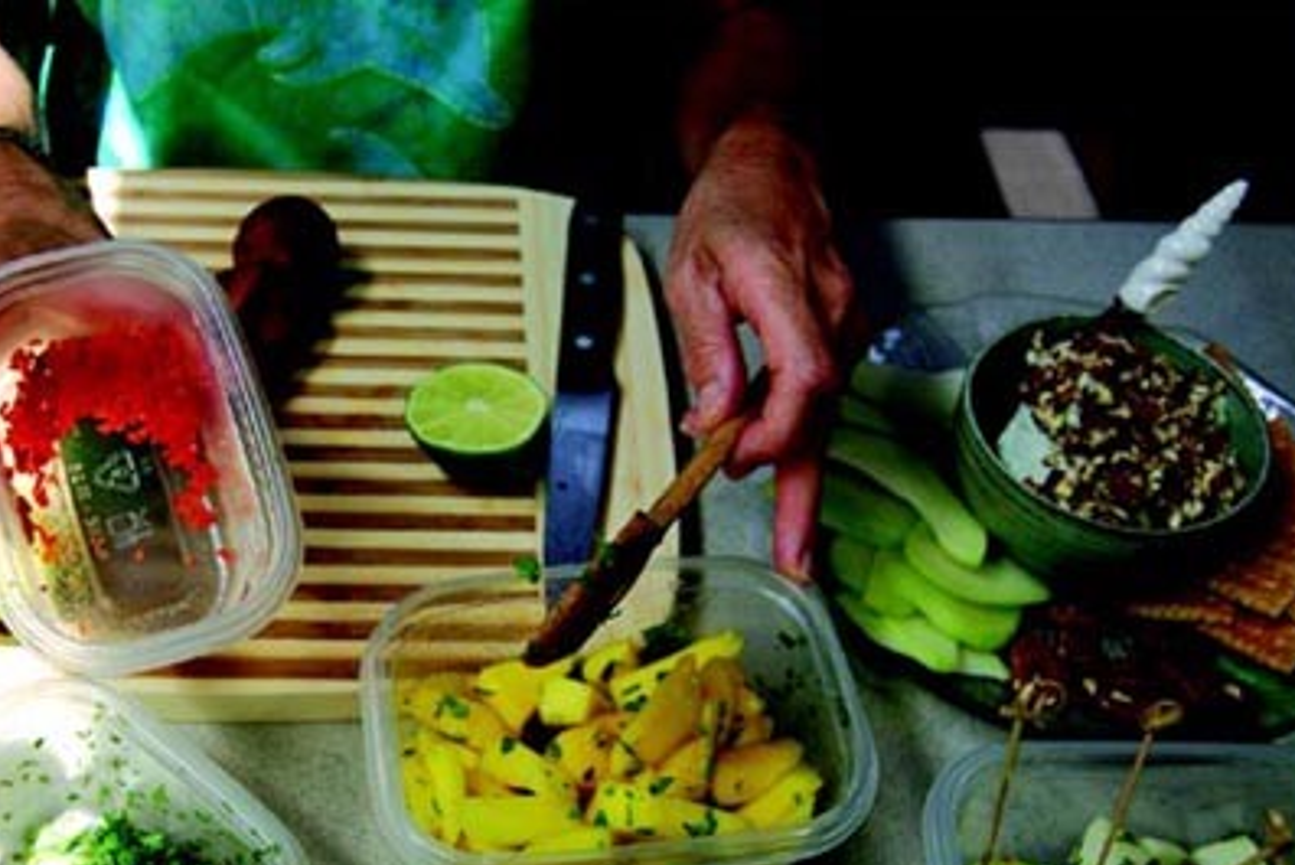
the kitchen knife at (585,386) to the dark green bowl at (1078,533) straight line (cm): 21.3
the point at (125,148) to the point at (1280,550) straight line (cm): 53.6
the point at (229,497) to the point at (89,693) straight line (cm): 9.6
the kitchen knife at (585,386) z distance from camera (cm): 103.6
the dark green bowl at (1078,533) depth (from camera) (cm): 94.3
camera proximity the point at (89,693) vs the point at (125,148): point at (89,693)
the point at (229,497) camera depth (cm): 95.3
